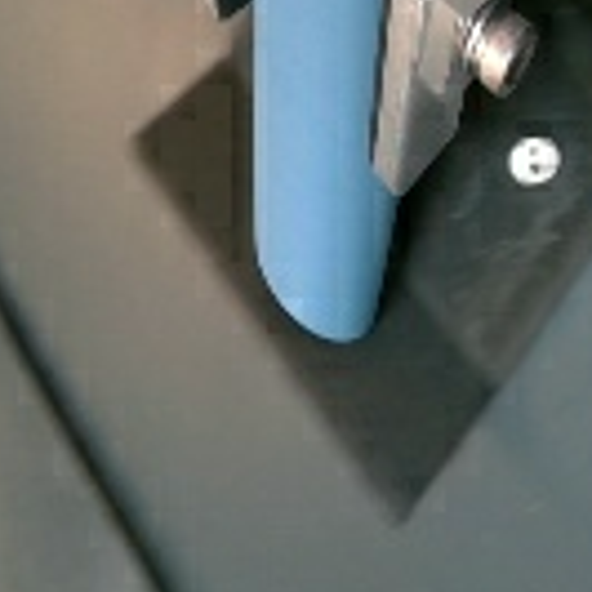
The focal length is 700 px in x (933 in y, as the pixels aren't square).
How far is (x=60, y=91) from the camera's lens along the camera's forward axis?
0.286 meters

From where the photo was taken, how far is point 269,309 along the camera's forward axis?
0.669 feet

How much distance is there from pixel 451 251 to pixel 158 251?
0.120 metres

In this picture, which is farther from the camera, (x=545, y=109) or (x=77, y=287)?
(x=77, y=287)

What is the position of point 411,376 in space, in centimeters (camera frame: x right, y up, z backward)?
(3.3, -1.6, -20.0)

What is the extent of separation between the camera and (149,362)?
0.924 feet

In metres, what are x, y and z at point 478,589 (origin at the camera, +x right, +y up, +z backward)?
(0.056, -0.066, -0.220)

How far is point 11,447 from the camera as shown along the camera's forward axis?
0.302m

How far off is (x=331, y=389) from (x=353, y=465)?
0.64 inches

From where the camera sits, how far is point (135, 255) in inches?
10.90

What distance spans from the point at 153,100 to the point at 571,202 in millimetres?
154

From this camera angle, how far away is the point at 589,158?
176 mm

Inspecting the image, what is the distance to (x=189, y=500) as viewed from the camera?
281 millimetres

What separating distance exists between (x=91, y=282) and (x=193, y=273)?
5.7cm

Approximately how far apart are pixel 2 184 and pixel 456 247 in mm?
217

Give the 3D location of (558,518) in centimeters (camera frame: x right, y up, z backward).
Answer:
(7.4, -4.7, -20.3)

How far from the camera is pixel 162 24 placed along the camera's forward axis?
25.2cm

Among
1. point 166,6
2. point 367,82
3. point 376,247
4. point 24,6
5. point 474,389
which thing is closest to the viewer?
point 367,82

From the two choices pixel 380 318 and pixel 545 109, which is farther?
pixel 380 318

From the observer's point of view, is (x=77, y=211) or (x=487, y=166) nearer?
(x=487, y=166)

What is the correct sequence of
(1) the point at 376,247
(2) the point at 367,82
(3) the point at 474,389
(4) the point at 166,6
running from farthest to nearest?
(4) the point at 166,6 → (3) the point at 474,389 → (1) the point at 376,247 → (2) the point at 367,82

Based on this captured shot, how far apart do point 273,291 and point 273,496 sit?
0.284ft

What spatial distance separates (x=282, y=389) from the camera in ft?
0.814
